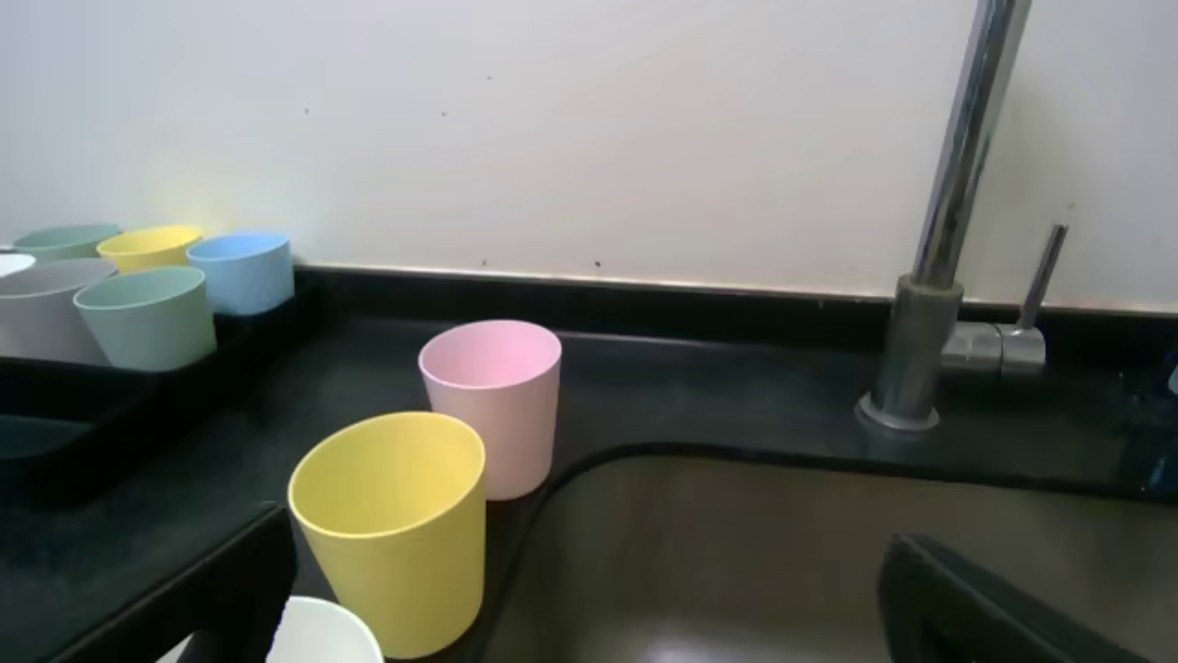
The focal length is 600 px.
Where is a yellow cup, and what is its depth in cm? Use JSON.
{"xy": [387, 496], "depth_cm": 27.5}
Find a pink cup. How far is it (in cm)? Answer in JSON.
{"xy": [488, 361], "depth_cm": 34.7}
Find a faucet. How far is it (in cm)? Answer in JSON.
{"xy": [926, 328], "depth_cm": 34.8}
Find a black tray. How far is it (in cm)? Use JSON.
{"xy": [63, 404], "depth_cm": 41.2}
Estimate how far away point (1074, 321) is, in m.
0.43
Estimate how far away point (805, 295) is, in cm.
46.1
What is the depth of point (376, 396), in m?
0.43
